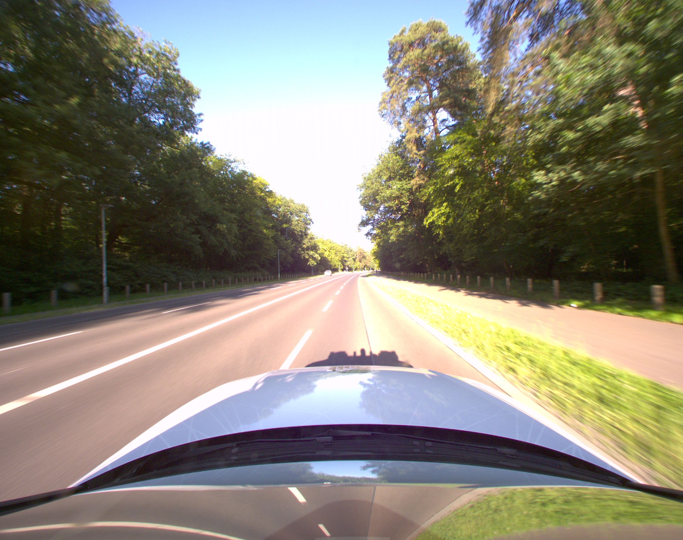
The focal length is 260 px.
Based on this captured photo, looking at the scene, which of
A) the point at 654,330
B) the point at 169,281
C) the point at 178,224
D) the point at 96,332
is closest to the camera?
the point at 654,330

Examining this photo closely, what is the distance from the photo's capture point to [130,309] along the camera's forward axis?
10.3 m

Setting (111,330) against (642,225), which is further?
(642,225)

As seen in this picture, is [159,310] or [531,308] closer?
[531,308]

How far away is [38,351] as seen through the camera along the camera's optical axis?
5.06 m

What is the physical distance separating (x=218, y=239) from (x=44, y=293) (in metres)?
15.0

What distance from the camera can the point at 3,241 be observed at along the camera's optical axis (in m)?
12.7

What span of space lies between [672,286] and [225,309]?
48.2 ft

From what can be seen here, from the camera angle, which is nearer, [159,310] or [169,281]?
[159,310]

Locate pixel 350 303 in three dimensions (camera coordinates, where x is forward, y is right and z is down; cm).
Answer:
(1175, 19, 156)

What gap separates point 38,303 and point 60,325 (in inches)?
342

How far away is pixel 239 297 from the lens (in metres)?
14.6

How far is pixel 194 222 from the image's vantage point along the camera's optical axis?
25.2 meters

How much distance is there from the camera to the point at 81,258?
16845 mm

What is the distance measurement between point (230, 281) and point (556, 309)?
96.4 ft

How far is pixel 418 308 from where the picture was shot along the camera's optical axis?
968 centimetres

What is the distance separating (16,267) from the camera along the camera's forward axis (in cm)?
1391

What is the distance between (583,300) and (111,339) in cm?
1429

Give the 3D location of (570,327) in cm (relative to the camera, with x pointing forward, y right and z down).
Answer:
(617, 542, 140)

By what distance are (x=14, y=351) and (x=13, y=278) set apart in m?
12.0

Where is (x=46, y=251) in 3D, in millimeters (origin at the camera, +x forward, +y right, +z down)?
(15115, -17753, -989)

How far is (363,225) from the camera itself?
36040mm

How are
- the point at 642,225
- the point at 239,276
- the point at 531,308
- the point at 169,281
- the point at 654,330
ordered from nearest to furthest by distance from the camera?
the point at 654,330 → the point at 531,308 → the point at 642,225 → the point at 169,281 → the point at 239,276
